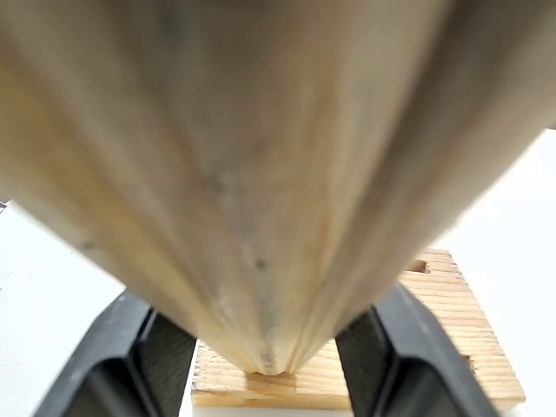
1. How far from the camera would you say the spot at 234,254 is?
1.9 inches
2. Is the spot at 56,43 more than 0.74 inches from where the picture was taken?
yes
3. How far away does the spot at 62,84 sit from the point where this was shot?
1.3 inches
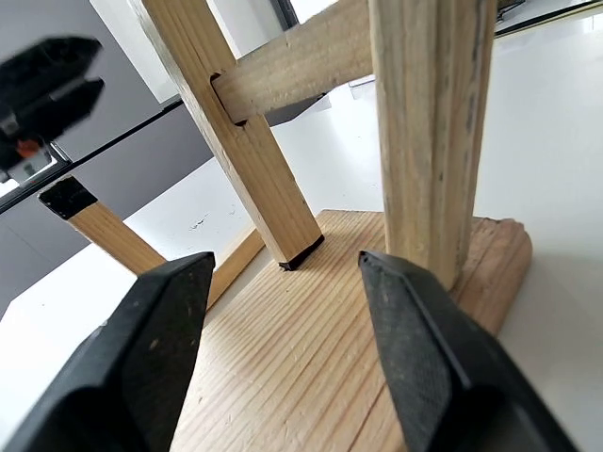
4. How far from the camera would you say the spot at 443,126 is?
3.3 inches
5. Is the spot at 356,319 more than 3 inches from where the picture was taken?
yes
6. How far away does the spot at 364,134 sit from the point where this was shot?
15.3 inches
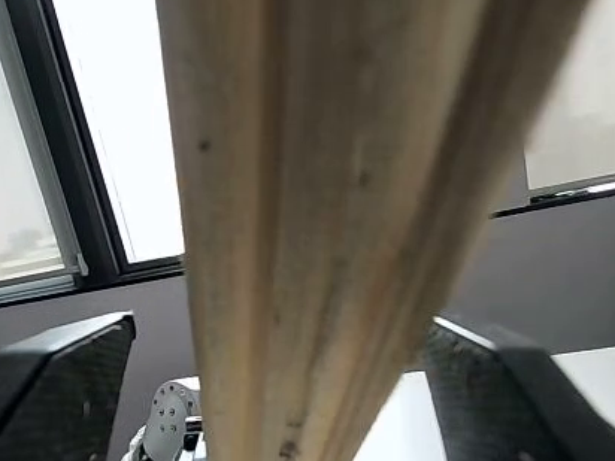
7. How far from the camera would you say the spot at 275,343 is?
2.9 inches
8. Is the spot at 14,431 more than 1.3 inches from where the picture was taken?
yes
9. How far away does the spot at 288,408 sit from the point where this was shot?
3.3 inches
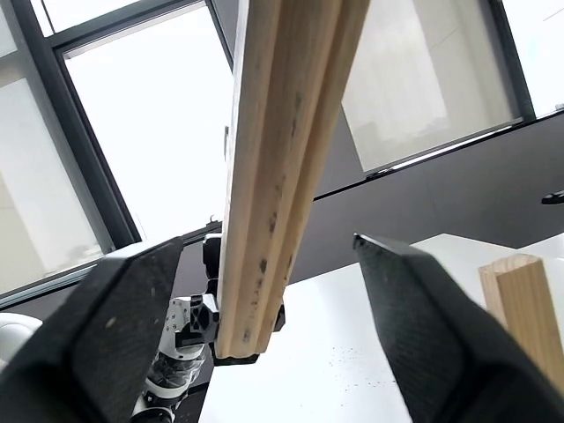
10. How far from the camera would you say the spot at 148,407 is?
12.7 inches
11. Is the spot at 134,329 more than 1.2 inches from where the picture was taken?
yes
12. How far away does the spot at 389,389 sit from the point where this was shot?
15.6 inches
